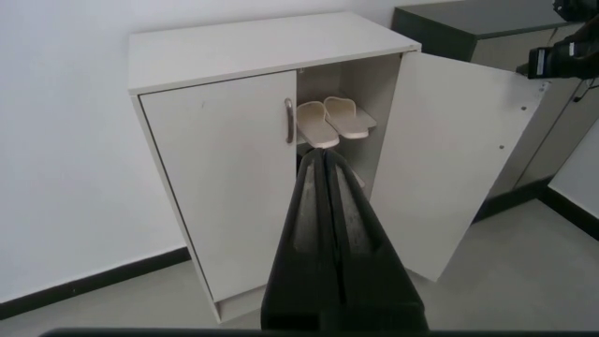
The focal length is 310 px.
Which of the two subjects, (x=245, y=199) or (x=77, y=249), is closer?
(x=245, y=199)

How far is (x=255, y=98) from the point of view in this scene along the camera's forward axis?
524 mm

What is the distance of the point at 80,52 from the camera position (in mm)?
643

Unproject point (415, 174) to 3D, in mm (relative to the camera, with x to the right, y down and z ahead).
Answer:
(290, 6, 764)

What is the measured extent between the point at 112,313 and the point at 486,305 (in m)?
1.272

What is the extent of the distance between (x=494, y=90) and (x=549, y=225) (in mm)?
1118

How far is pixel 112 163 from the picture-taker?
0.808m

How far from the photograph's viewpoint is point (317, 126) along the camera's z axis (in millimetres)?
740

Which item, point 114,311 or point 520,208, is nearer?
point 114,311

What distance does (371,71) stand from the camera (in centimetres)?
76.2

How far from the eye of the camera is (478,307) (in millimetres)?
1067

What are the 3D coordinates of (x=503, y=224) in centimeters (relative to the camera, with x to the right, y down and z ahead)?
(88.1, 22.4, 131.3)

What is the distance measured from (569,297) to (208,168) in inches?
53.63

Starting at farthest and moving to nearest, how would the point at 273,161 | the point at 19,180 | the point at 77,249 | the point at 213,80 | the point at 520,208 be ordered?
the point at 520,208 → the point at 77,249 → the point at 19,180 → the point at 273,161 → the point at 213,80

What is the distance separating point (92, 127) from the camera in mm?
736

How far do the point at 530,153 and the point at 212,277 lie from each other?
119.5cm

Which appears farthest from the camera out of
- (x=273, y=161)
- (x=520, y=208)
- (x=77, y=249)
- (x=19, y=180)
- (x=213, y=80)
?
(x=520, y=208)

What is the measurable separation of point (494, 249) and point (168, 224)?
4.087ft

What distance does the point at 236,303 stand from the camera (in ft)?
3.297

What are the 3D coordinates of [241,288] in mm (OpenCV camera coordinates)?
(-164, 332, 873)

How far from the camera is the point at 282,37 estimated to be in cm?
61.5

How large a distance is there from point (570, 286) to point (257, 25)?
1.421 m
